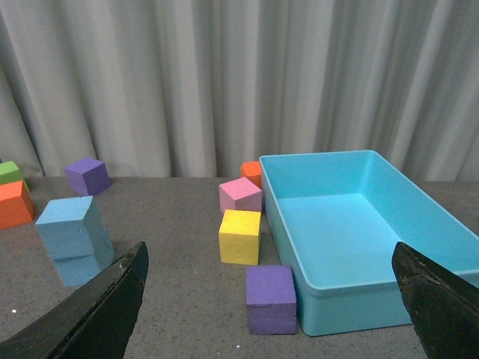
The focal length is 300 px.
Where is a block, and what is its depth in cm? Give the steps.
Position in the image: (270, 286)
Edges: (269, 266), (272, 334)
Span in the image = √((272 - 269)² + (334 - 266)²) = 68 px
Real span ≈ 8.1 cm
Distance = focal length × real span / span in the image = 300 × 8.1 / 68 = 35.7 cm
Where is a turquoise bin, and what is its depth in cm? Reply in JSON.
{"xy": [341, 209], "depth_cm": 59.5}
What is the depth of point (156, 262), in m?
0.476
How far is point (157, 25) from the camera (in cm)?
58.6
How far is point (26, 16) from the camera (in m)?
0.534
